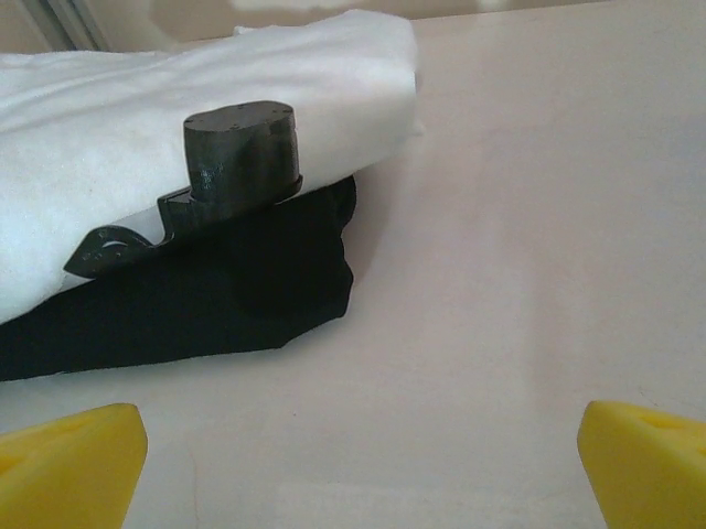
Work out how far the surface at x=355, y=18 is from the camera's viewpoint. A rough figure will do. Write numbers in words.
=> seven inches
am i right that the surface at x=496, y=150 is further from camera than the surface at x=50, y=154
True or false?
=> true
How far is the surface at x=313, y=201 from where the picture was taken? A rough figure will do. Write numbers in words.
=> six inches
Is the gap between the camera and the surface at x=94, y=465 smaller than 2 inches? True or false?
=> false
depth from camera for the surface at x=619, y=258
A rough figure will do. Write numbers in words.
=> seven inches
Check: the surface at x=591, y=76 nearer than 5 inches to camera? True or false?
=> false
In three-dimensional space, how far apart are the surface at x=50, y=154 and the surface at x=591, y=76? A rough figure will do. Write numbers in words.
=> twelve inches
